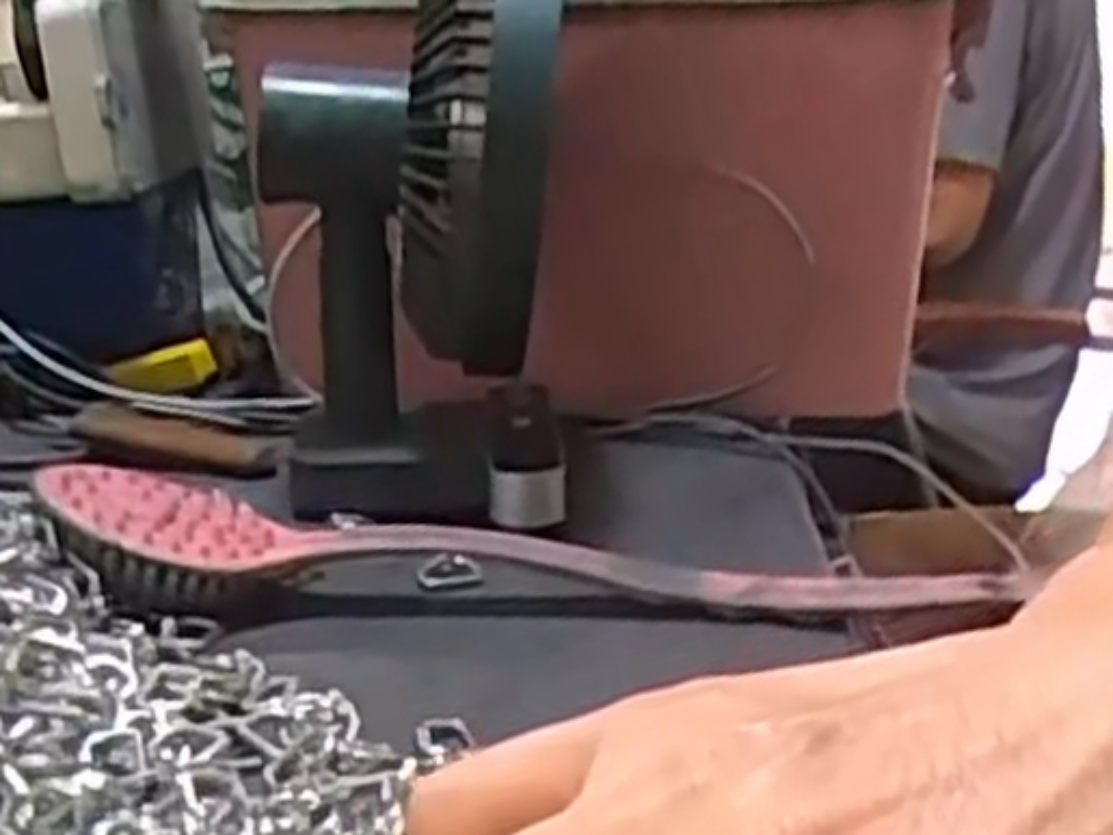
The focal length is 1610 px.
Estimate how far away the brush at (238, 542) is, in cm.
52.6
